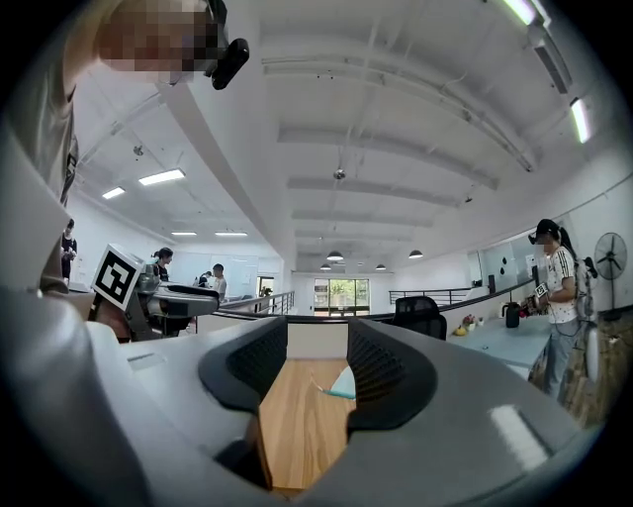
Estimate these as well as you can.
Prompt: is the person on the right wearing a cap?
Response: yes, they have a dark cap on.

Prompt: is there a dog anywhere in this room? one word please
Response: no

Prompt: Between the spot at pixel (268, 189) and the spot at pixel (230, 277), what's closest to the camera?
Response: the spot at pixel (268, 189)

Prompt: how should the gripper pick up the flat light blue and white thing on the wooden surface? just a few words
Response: pinch an edge gently and lift

